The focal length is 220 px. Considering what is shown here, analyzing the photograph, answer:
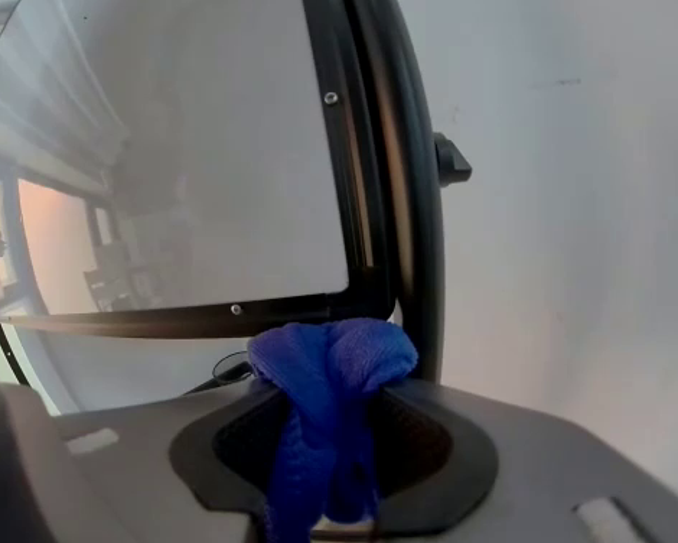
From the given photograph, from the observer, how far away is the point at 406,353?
91mm

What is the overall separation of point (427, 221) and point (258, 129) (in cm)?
7.9

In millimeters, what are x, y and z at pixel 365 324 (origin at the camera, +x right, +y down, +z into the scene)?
(12, 24, 97)

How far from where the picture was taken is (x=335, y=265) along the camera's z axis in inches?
3.75

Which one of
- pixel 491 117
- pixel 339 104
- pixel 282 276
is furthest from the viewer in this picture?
pixel 491 117

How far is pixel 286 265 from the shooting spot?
9.7 centimetres

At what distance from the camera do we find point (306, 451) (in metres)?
0.083

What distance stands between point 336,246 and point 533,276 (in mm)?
302

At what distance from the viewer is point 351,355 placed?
0.291 ft

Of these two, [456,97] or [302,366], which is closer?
[302,366]

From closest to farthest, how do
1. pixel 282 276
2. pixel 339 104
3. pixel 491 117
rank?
1. pixel 339 104
2. pixel 282 276
3. pixel 491 117

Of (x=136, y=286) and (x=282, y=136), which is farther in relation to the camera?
(x=136, y=286)

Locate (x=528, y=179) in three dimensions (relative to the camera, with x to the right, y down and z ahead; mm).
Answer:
(235, -111, 207)

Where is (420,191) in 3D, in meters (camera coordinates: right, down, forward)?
(0.029, -0.029, 0.073)

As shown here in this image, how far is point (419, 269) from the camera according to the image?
81 mm

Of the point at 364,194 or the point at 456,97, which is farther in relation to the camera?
the point at 456,97

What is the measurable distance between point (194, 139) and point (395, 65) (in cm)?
9.2

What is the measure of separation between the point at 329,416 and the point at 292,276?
64mm

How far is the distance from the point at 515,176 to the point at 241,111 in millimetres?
299

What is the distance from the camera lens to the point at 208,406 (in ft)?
0.203

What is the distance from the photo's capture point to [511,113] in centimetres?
18.9

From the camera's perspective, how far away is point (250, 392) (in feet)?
0.252

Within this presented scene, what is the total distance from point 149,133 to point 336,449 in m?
0.184
